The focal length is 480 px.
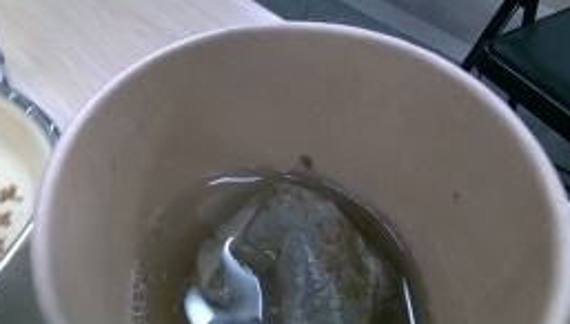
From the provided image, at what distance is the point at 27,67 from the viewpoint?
36.4 cm

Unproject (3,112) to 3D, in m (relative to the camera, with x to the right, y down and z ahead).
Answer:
(-0.105, -0.019, 0.169)

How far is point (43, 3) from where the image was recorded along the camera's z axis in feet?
1.386

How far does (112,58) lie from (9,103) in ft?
0.746

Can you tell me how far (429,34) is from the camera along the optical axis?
5.570ft

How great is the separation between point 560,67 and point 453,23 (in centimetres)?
94.0

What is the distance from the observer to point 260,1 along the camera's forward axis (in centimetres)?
170.3

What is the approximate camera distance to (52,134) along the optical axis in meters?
0.165

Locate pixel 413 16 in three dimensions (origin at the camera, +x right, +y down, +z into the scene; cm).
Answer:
(43.6, -49.9, 175.8)

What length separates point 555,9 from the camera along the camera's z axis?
1388 mm

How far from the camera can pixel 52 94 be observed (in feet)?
1.142

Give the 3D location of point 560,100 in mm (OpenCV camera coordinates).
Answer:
(441, -97, 843)

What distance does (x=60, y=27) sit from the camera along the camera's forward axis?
0.403m

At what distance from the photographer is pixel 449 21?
1.770 meters
